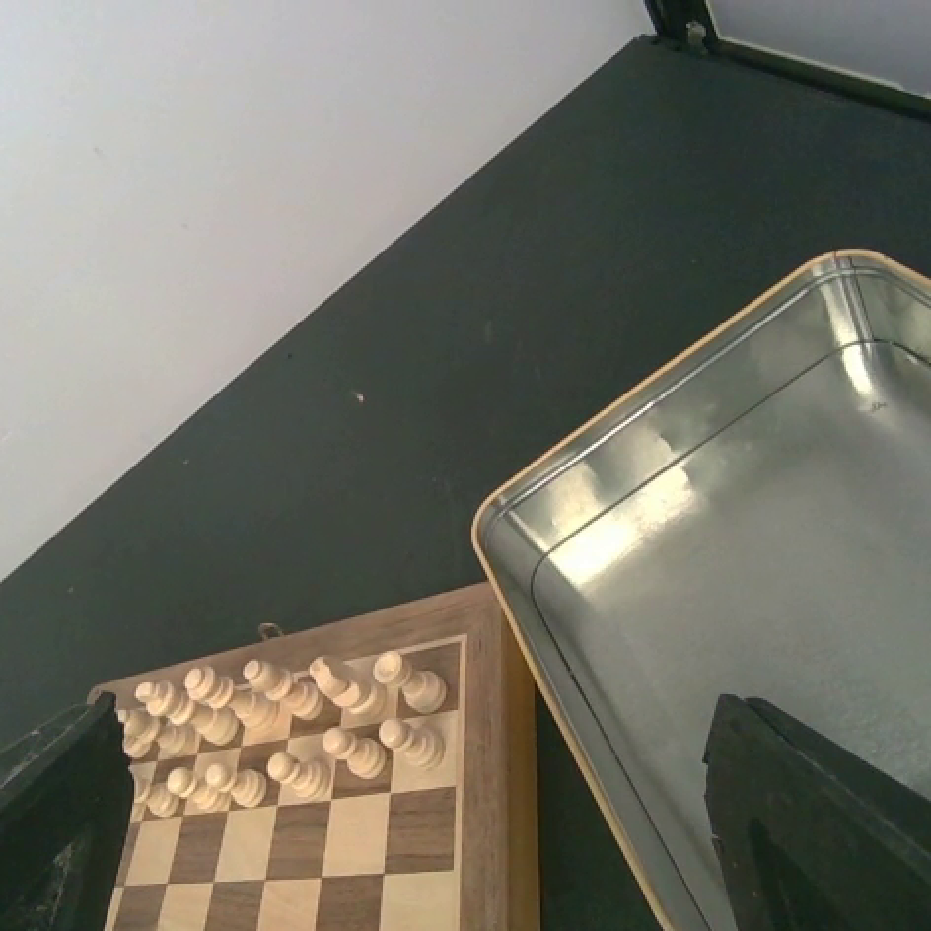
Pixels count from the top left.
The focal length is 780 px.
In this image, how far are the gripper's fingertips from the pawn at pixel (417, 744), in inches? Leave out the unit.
9
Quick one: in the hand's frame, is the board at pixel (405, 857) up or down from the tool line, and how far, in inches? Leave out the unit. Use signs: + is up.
-7
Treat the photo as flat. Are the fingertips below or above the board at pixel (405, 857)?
above
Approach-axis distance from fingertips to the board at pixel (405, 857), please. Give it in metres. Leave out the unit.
0.12
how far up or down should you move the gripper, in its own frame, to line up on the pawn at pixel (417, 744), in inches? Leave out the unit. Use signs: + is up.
-6
